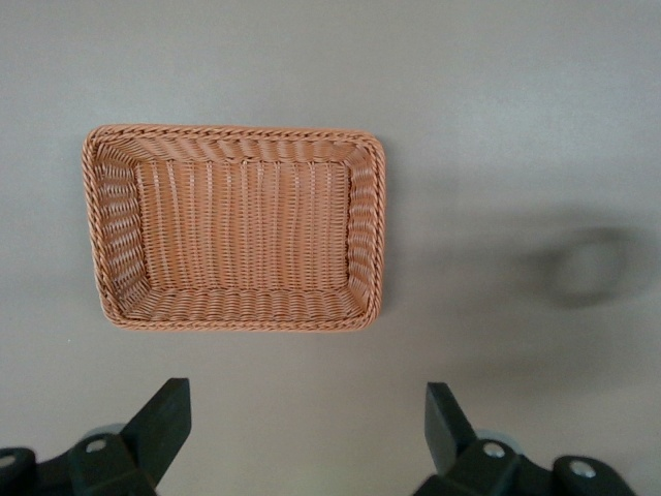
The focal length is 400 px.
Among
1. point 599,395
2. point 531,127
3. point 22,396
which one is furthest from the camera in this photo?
point 599,395

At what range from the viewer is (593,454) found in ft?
2.13

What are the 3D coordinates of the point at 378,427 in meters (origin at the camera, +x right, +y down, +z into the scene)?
(0.069, 0.270, 0.615)

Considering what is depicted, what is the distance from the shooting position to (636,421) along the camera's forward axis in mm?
639

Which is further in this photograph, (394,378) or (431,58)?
(394,378)

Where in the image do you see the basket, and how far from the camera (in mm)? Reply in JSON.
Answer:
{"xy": [232, 132], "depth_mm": 454}

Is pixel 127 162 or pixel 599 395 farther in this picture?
pixel 599 395

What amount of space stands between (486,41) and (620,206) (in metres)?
0.30

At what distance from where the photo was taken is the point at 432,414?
139mm

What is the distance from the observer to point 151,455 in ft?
0.39

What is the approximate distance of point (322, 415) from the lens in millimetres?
606

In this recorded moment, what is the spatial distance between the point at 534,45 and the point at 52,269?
0.70 metres

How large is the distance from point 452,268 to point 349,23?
1.138 ft

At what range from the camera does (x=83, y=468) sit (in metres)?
0.10

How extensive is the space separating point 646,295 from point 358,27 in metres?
0.56

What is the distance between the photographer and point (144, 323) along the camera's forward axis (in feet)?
1.63

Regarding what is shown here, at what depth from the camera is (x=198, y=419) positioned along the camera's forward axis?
1.953 ft

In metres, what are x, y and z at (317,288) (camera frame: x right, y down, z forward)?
(-0.022, 0.050, 0.557)
